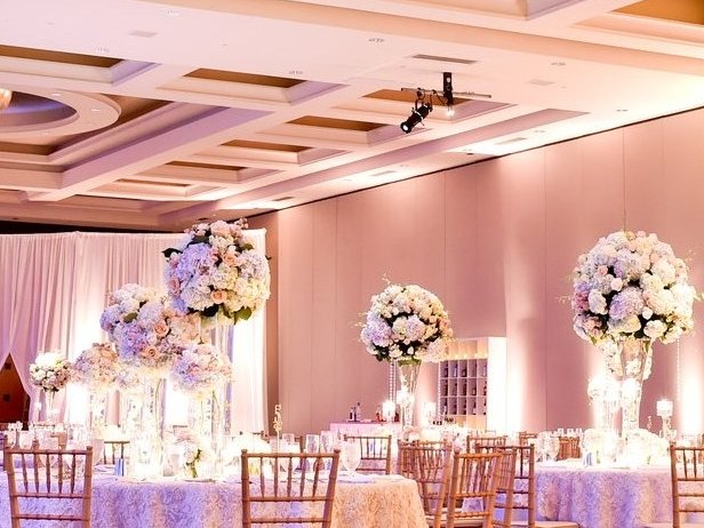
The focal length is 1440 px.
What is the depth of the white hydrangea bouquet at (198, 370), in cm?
580.5
